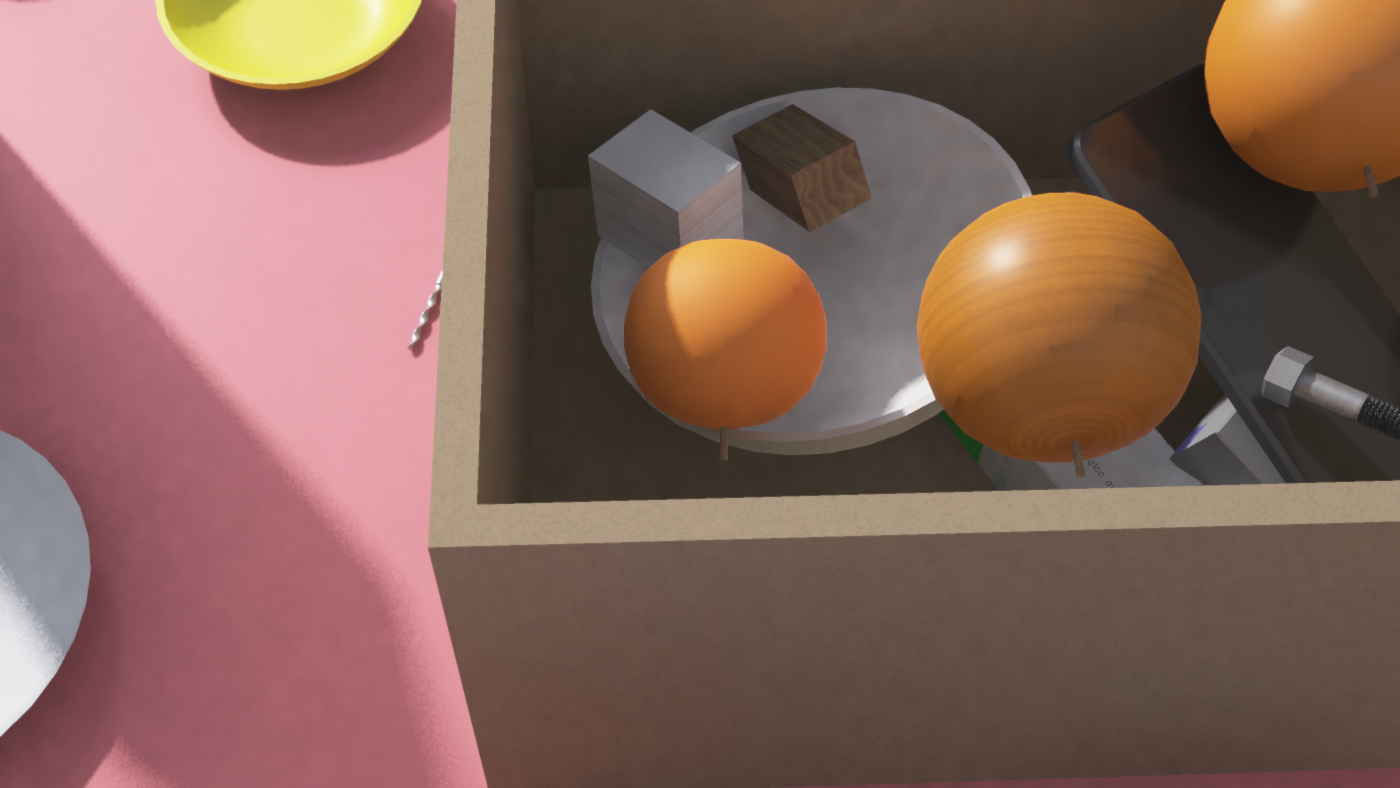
Does the gap between the lens and the block at <802, 167> exceed 1 m?
No.
Where along the depth axis is the spot at pixel <1361, 590>, counting from the camera (m)?
I'd say 0.456 m.
Guess how far the phone at <1254, 276> is from the lens. (Unit: m)
I'd estimate 0.577 m.
How far away from the viewer does the spot at pixel <584, 210> sit (m)?
That's 0.686 m.
Can you estimate how far the block at <802, 167> is from the spot at pixel <841, 612> (m)?
~0.185 m
Guess how far the spot at pixel <841, 612> is from the lens. (Unit: m)
0.455 m from the camera.
